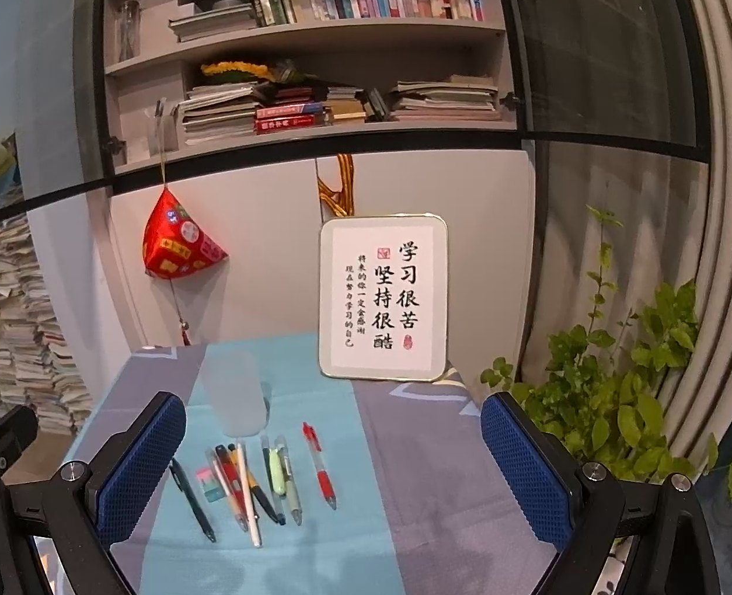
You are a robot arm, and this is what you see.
What depth would a depth sensor at the camera report for the surface at <463, 283>?
(A) 90.0 cm
(B) 51.5 cm
-> (A)
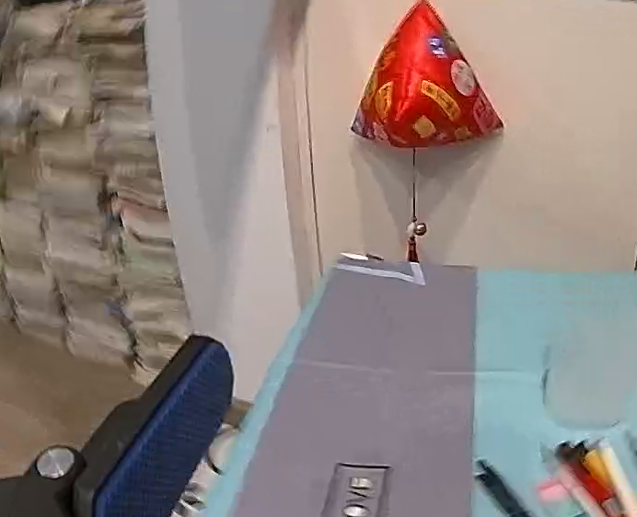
What depth would a depth sensor at the camera report for the surface at <186, 402>?
(A) 10.1 cm
(B) 5.3 cm
-> (A)
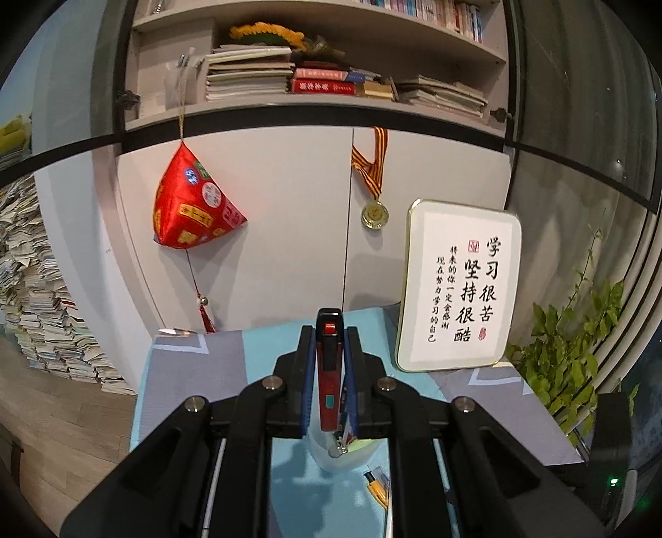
What depth would a depth sensor at the camera report for the surface at <431, 385>?
(A) 46.9 cm
(B) 31.5 cm
-> (B)
